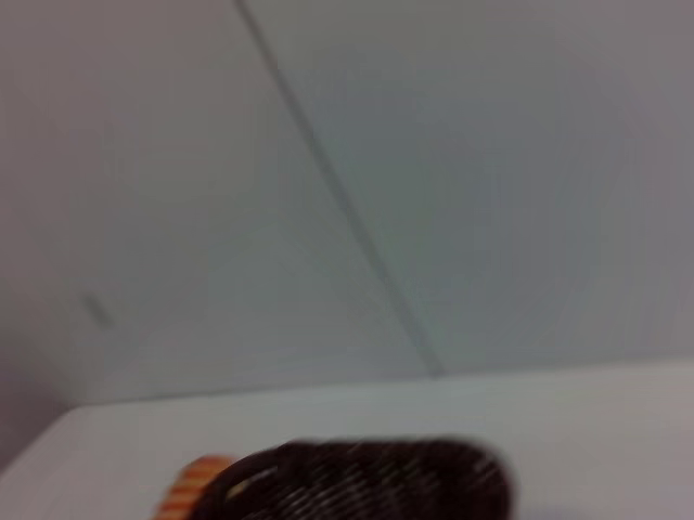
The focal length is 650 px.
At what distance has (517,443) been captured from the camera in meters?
0.47

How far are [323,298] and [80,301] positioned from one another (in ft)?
1.04

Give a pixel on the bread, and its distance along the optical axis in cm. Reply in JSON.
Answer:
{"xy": [189, 488], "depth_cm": 53.5}

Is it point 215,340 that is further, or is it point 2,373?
point 2,373

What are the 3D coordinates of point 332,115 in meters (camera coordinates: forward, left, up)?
(0.472, 0.016, 0.105)

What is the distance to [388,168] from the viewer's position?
1.573ft

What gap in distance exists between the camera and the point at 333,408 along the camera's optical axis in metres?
0.62

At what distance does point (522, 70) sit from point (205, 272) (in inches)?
13.79

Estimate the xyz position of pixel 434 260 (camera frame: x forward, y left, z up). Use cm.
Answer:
(51.2, -6.2, 0.1)

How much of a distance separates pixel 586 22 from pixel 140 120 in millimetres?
354

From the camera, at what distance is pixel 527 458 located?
453 millimetres

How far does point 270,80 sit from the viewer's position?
476 mm

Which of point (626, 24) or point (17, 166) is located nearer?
point (626, 24)

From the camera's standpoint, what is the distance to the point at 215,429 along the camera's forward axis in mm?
688

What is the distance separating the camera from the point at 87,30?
1.699 ft

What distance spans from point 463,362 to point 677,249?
199 mm

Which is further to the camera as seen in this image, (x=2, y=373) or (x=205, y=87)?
(x=2, y=373)

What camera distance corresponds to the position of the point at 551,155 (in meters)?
0.43
